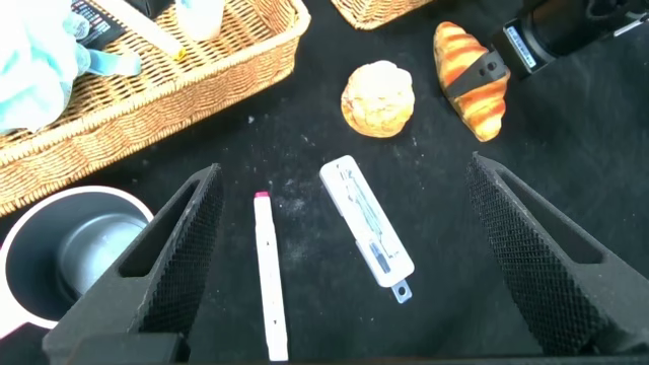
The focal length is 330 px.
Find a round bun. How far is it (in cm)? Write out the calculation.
Position in the image: (377, 99)
Edges: (377, 61), (377, 137)
Size in pixels = 137 - 61 = 76 px
Physical size ~ 7.5 cm
Depth = focal length * physical size / size in pixels = 330 * 7.5 / 76 = 32.6 cm
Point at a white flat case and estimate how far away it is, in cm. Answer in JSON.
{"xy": [367, 218], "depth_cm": 30.5}
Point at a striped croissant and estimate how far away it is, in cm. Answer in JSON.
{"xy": [487, 103], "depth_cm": 36.8}
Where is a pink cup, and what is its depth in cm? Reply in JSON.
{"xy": [71, 248], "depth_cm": 24.5}
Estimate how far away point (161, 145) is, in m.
0.291
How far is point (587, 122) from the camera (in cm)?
44.6
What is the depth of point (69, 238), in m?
0.244
